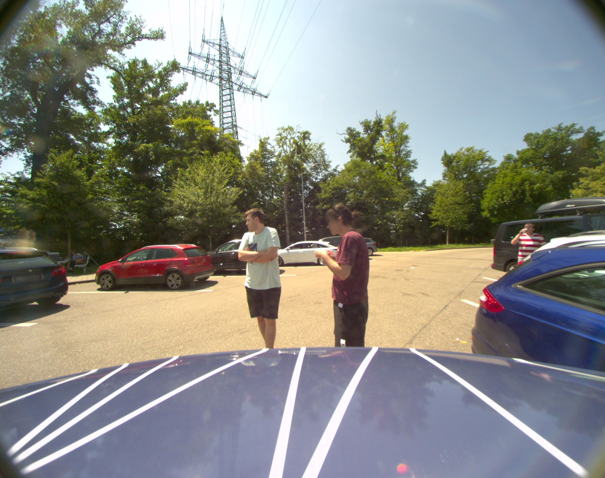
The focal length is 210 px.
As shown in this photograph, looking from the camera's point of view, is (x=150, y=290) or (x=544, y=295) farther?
(x=150, y=290)

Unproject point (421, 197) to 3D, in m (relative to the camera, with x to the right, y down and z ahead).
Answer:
(19.62, -7.29, 35.30)

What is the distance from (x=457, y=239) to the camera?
36.2 metres

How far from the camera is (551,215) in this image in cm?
595

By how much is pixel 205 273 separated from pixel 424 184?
41733 millimetres

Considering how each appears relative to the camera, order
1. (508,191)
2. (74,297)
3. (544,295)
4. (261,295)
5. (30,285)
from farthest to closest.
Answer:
(508,191)
(74,297)
(30,285)
(261,295)
(544,295)

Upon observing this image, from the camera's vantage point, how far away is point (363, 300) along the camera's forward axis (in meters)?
1.79

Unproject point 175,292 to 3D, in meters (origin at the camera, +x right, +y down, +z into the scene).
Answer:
(-4.06, 1.62, 6.72)

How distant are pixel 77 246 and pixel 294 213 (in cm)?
2073

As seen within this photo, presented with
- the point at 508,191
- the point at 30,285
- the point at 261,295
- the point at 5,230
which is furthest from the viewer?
the point at 508,191

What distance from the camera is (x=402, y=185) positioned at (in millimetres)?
33438

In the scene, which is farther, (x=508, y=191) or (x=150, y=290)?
(x=508, y=191)

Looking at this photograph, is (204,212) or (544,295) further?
(204,212)

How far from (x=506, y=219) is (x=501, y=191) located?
3.43 meters

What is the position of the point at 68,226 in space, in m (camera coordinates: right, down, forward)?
(-12.78, -0.82, 11.56)

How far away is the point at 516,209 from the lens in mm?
24307

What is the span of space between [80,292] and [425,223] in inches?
1495

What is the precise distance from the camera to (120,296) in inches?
270

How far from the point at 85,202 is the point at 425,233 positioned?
129ft

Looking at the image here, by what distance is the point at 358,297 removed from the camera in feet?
5.73

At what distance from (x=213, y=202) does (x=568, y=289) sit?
16875mm

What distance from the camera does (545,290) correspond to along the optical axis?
1.49 metres

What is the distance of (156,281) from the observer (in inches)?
269
